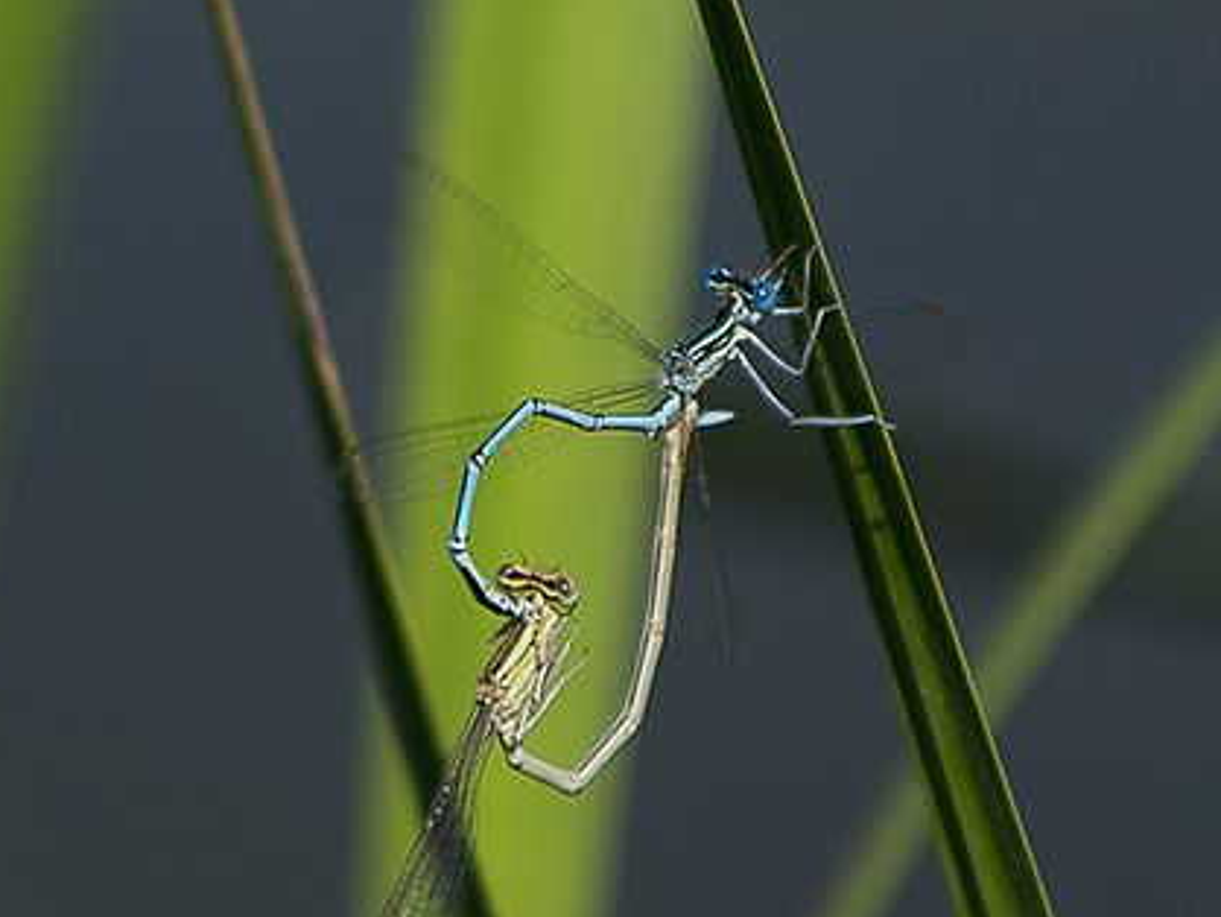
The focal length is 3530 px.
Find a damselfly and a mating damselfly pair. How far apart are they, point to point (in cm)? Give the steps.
Damselfly: at (591, 407), depth ~ 18.9 cm
Mating damselfly pair: at (530, 588), depth ~ 18.3 cm
Difference in the image plane ~ 1.0 cm
Depth difference = 18.9 - 18.3 = 0.6 cm
Distance = sqrt(difference in the image plane**2 + depth difference**2) = sqrt(1.0**2 + 0.6**2) = 1.2 cm
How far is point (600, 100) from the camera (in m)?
0.203
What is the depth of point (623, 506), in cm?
20.7
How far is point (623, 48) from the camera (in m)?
0.203
